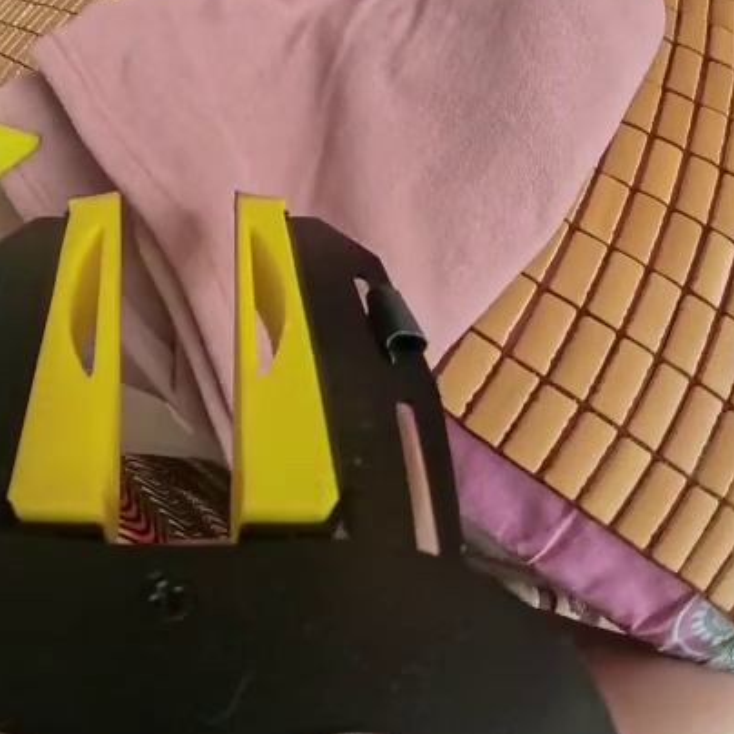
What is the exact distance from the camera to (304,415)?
0.077 meters

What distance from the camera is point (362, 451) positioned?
0.076 m

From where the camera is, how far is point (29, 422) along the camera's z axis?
2.45 inches

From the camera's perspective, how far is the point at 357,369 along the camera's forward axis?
8.4cm

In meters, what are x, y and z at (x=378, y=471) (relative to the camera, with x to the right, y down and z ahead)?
(0.002, 0.015, 0.075)

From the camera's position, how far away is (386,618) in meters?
0.057

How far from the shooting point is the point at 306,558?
0.194ft

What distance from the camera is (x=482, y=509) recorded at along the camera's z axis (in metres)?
0.342

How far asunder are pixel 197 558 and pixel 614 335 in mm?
311

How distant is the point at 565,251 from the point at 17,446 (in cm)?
32.8

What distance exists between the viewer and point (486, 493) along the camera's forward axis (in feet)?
1.104

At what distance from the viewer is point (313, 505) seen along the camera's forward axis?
0.069 metres

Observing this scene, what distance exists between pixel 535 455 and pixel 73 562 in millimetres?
293

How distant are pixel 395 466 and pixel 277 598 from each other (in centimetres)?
2.7

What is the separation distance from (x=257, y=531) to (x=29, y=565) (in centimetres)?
2.8

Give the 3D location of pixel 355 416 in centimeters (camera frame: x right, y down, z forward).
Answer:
(-0.2, 0.7, 7.9)

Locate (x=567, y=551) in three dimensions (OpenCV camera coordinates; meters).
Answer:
(0.132, 0.120, 0.328)

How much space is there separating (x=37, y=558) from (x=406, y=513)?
0.046 meters
